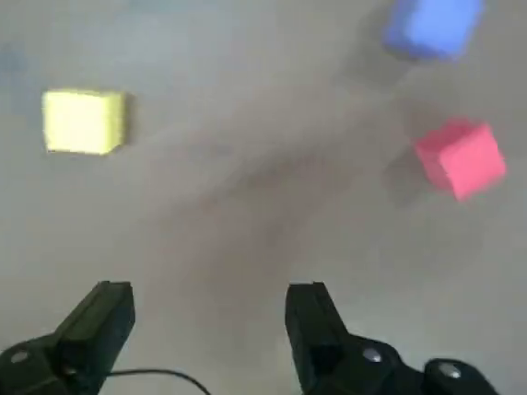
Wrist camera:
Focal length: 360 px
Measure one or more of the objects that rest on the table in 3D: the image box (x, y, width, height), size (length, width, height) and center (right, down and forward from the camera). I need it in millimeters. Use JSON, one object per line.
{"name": "yellow cube", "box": [42, 90, 83, 65], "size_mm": [72, 65, 58], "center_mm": [-195, -88, 380]}
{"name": "red cube", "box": [415, 118, 91, 83], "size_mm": [70, 68, 61], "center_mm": [226, -49, 438]}

